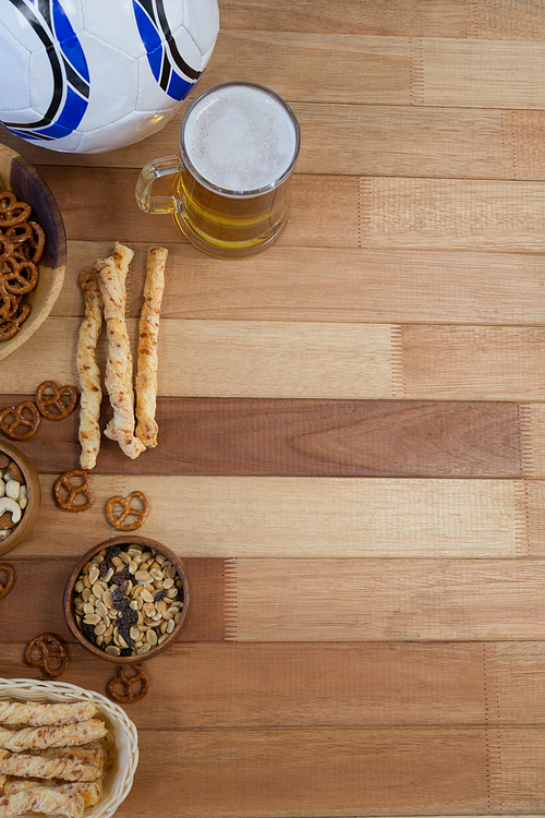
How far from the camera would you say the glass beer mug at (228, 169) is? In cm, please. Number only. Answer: 77.1
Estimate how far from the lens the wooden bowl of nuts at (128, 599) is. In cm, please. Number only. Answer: 79.3
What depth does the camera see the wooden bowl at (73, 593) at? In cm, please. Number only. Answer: 80.1
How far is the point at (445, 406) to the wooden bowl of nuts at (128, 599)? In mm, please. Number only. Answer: 347
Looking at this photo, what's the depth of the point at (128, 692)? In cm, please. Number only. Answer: 81.7
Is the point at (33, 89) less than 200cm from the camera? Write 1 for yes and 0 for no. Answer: 1
